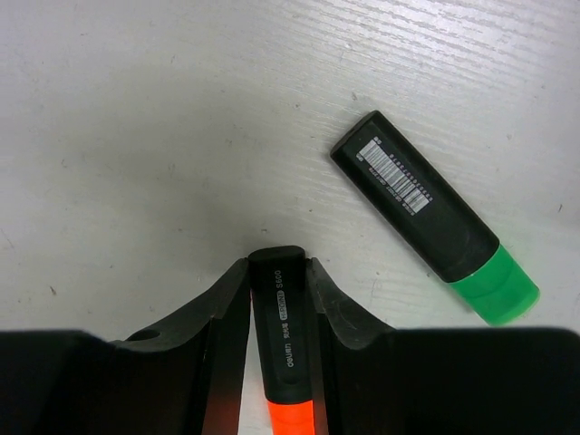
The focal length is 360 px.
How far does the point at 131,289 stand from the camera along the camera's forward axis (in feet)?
0.520

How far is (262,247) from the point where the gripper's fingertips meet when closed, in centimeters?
1.1

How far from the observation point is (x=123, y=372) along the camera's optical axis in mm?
43

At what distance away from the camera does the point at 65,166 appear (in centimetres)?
13.8

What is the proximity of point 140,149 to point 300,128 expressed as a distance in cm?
6.2

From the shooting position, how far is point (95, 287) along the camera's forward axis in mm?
158

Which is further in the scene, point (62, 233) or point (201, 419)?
point (62, 233)

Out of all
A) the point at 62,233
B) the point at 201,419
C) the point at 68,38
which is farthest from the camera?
the point at 62,233

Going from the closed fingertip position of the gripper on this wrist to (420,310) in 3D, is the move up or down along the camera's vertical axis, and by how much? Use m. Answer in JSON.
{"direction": "down", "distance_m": 0.023}

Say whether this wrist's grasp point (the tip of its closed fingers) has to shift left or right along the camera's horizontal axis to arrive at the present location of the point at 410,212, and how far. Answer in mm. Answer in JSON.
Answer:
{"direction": "right", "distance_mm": 50}

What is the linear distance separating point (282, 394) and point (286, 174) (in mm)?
94

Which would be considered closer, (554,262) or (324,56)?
(324,56)

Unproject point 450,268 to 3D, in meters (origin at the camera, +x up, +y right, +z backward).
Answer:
(-0.019, 0.063, -0.141)

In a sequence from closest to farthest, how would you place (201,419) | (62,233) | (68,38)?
1. (201,419)
2. (68,38)
3. (62,233)

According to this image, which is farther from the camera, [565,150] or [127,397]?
[565,150]

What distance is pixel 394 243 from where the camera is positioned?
0.153 metres

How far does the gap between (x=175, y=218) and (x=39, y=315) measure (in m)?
0.082

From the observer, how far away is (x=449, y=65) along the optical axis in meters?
0.128

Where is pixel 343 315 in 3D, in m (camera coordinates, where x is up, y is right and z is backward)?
(-0.023, 0.013, -0.086)

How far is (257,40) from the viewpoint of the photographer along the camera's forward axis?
0.124 m

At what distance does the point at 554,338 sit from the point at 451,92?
0.120m

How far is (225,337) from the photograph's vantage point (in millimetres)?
85

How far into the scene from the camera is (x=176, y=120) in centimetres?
13.3

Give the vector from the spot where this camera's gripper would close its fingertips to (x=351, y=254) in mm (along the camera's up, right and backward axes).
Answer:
(5, 31, -6)

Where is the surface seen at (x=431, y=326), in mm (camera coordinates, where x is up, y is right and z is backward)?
(-51, 66, -169)

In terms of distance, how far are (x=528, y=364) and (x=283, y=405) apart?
14.4 centimetres

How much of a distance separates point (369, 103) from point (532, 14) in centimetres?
6.2
